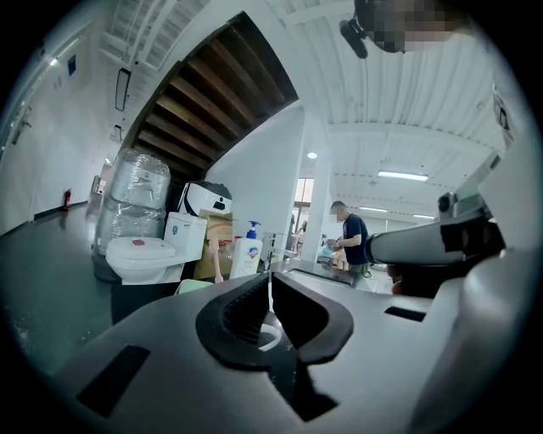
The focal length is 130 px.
<question>At what distance from the camera does the spot at pixel (167,152) appear?</question>
<answer>Estimated at 1.45 m.</answer>
<question>Looking at this photo, what's the depth of the spot at pixel (204,258)?</question>
<answer>The depth is 0.94 m.</answer>
<question>How far away does the spot at pixel (327,156) sit from the point where this was shot?</question>
<answer>The spot at pixel (327,156) sits about 2.07 m away.</answer>
<question>Say the depth of the spot at pixel (325,141).</question>
<answer>Somewhere near 1.98 m.</answer>
